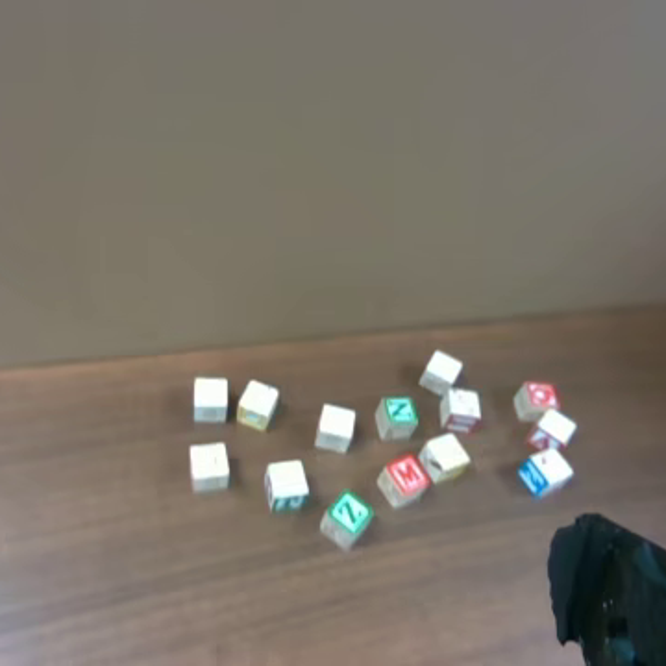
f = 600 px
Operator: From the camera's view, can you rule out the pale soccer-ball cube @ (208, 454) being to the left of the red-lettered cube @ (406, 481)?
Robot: no
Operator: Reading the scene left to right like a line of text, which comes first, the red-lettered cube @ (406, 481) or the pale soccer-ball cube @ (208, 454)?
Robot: the pale soccer-ball cube
